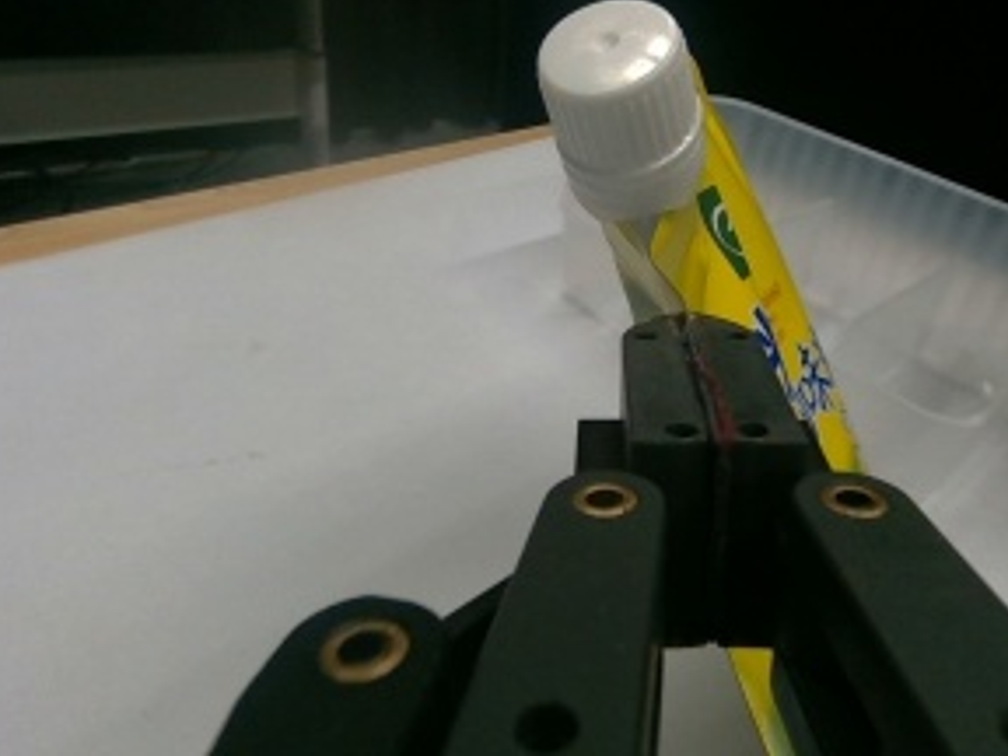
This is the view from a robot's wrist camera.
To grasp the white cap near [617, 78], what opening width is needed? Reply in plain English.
Around 2.2cm, I'd say.
